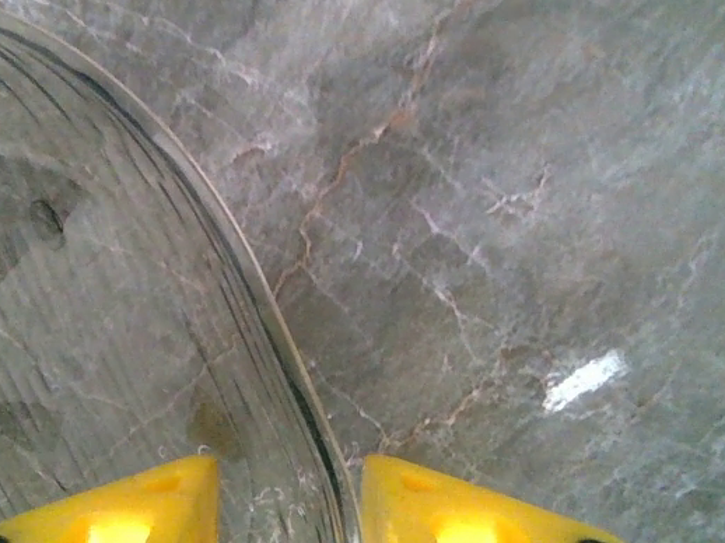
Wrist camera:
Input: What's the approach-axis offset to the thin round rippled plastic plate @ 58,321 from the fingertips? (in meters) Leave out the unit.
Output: 0.019
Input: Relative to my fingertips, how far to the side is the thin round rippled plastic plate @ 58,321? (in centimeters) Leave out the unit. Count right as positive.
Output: -4.4
